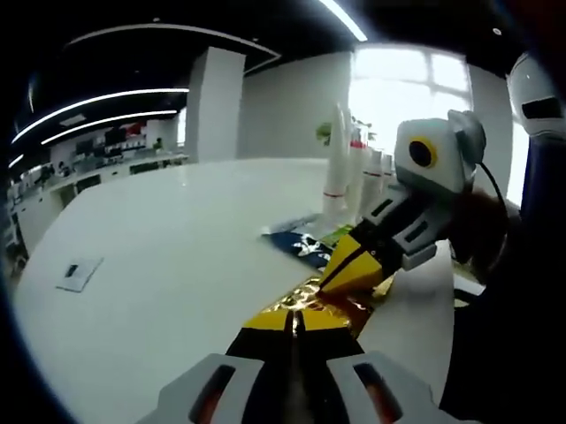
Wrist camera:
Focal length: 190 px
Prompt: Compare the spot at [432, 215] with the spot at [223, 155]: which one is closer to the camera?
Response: The spot at [432, 215].

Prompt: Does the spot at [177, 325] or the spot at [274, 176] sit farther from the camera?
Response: The spot at [274, 176].

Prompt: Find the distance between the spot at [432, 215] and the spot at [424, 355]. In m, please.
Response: 0.112 m.

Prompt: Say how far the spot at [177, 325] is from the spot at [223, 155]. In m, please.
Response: 3.062 m.

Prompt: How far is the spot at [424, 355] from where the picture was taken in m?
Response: 0.080 m.

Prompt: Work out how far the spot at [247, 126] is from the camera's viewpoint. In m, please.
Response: 3.477 m.

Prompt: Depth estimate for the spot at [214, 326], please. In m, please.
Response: 0.101 m.

